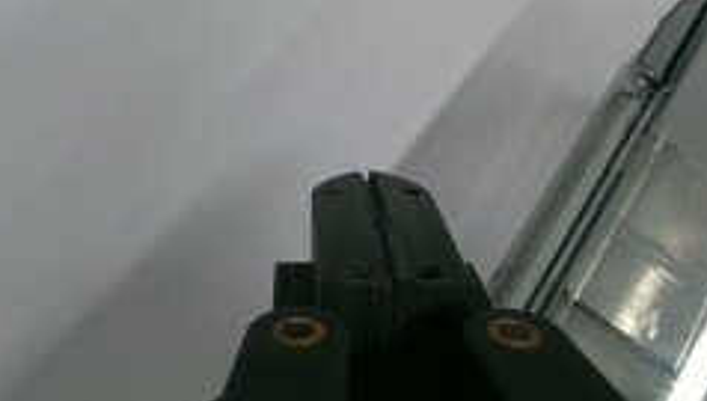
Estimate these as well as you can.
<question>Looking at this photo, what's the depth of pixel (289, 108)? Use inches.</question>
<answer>That's 5.9 in.</answer>
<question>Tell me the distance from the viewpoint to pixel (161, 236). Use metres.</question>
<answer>The camera is 0.137 m from pixel (161, 236).</answer>
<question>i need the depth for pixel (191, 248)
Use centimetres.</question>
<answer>Pixel (191, 248) sits about 13.7 cm away.</answer>
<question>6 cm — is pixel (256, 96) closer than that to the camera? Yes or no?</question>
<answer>No</answer>
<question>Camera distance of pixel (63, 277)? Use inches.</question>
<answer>Close to 5.1 in.</answer>
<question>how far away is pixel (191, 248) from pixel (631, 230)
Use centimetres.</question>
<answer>About 9.9 cm apart.</answer>
